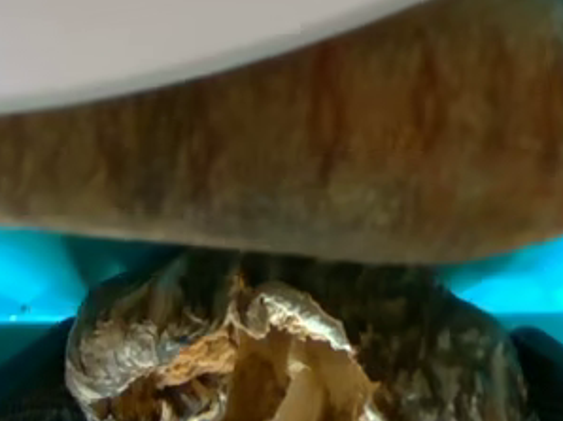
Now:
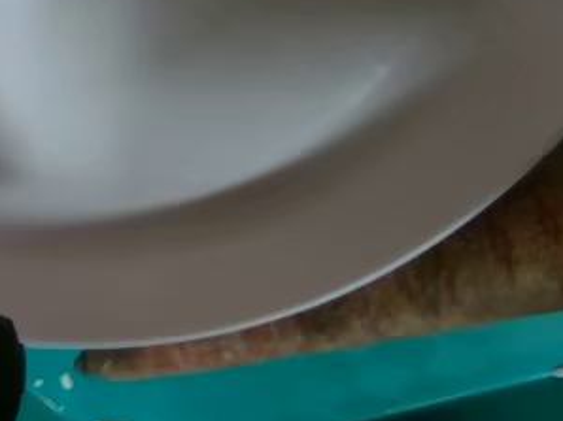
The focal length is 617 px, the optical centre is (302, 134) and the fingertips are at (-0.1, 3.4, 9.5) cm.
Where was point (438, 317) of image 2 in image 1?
[152, 216]
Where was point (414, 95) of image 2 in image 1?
out of view
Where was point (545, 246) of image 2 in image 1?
[404, 146]
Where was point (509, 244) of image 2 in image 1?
[342, 126]
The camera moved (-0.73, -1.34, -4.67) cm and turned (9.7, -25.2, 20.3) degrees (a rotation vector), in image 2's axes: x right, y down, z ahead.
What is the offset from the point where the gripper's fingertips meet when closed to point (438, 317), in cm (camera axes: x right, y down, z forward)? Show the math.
Same point in image 1: (152, 216)
Lens distortion: small
Without the rotation = (152, 216) rotated by (-9.7, 25.2, -20.3) degrees = (482, 326)
Shift in x = 482 - 438 = 44 px
Pixels from centre = 482 - 302 = 180 px
Depth = (focal length * move right - pixels from centre * move ahead) / shift = (617 * (-0.73) - 180 * (-4.67)) / 44 = (-450.41 - (-840.6)) / 44 = 390.19 / 44 = 8.9 cm
Right of the camera = (x - centre x) * depth / focal length = (438 - 302) * 8.9 / 617 = 2.0 cm
Down from the camera = (y - centre y) * depth / focal length = (317 - 134) * 8.9 / 617 = 2.6 cm
Offset = (right, down, depth) - fingertips = (2.0, 2.6, 8.9) - (-0.1, 3.4, 9.5) = (2.1, -0.8, -0.6) cm
Between the fingers? maybe
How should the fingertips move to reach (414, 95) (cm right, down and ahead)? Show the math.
Same point in image 1: out of view, so can't triangulate
Depth by eye: about 9.1 cm
Right of the camera = (x - centre x) * depth / focal length = (414 - 302) * 9.1 / 617 = 1.7 cm
Down from the camera = (y - centre y) * depth / focal length = (95 - 134) * 9.1 / 617 = -0.6 cm
Offset = (right, down, depth) - fingertips = (1.7, -0.6, 9.1) - (-0.1, 3.4, 9.5) = (1.8, -4.0, -0.4) cm
Between the fingers? no
